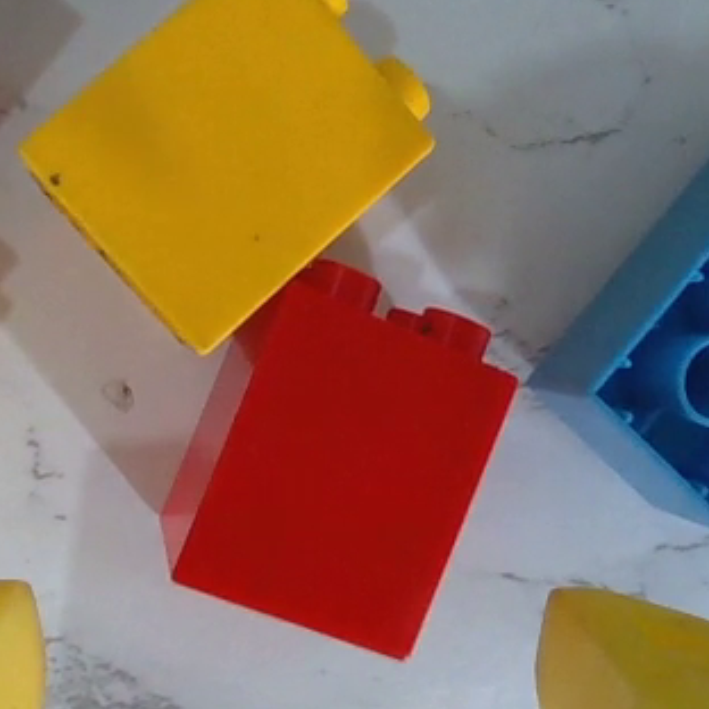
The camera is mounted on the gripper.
Does the yellow brick at <244, 132> come in narrower than 6cm?

yes

Should the yellow brick at <244, 132> go left or right if it is to be horizontally centred in this photo?

right

